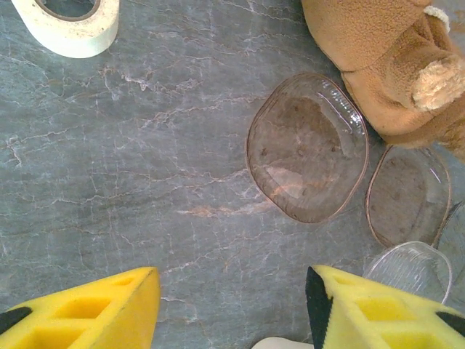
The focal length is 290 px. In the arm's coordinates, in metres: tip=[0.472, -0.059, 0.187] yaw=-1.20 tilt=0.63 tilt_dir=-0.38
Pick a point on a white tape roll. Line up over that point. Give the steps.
White tape roll: at (83, 36)
Going straight down, the gripper lands at: (148, 215)
Error right in the picture ~ -0.047 m
Error up in the picture ~ 0.130 m
Picture right, in the arm's axes = (cos(yaw), sin(yaw)) = (cos(-1.20), sin(-1.20)) = (0.362, -0.932)
Picture up, in the arm's axes = (-sin(yaw), cos(yaw)) = (0.932, 0.362)
Move = error right * picture right + error up * picture up = -0.047 * (0.362, -0.932) + 0.130 * (0.932, 0.362) = (0.104, 0.091) m
Goal = tip + move = (0.472, -0.059) + (0.104, 0.091) = (0.576, 0.032) m
Length of the move = sqrt(0.104**2 + 0.091**2) = 0.138 m
Lined up before moving (within 0.02 m)? 0.138 >= 0.02, so no
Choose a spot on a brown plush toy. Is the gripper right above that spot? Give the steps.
Brown plush toy: at (397, 59)
Going straight down, the gripper lands at: (148, 215)
Error right in the picture ~ 0.190 m
Error up in the picture ~ 0.128 m
Picture right, in the arm's axes = (cos(yaw), sin(yaw)) = (cos(-1.20), sin(-1.20)) = (0.362, -0.932)
Picture up, in the arm's axes = (-sin(yaw), cos(yaw)) = (0.932, 0.362)
Move = error right * picture right + error up * picture up = 0.190 * (0.362, -0.932) + 0.128 * (0.932, 0.362) = (0.188, -0.131) m
Goal = tip + move = (0.472, -0.059) + (0.188, -0.131) = (0.660, -0.190) m
Length of the move = sqrt(0.188**2 + (-0.131)**2) = 0.229 m
Lined up (within 0.02 m)? 0.229 >= 0.02, so no
